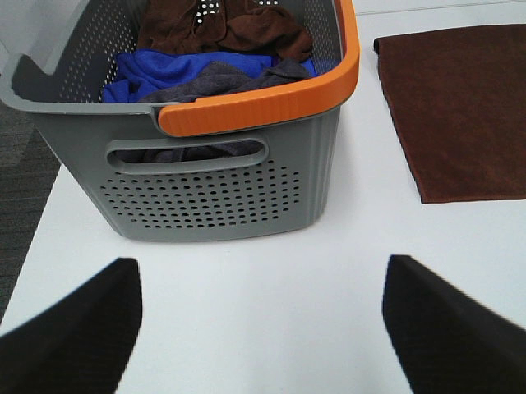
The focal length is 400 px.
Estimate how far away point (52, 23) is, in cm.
57.2
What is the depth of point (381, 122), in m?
0.518
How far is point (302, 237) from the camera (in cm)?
41.6
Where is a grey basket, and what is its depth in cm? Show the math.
Pixel: (267, 192)
Opposite edges: (19, 55), (316, 219)
Size in the image = √((316 − 19)² + (219 − 55)²) = 339 px
Physical size ≈ 29.4 cm
Depth = focal length × physical size ÷ size in the image = 400 × 29.4 ÷ 339 = 34.7 cm
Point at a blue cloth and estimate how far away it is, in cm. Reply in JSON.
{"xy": [146, 71], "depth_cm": 46.5}
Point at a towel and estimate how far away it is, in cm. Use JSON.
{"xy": [454, 82], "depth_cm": 55.6}
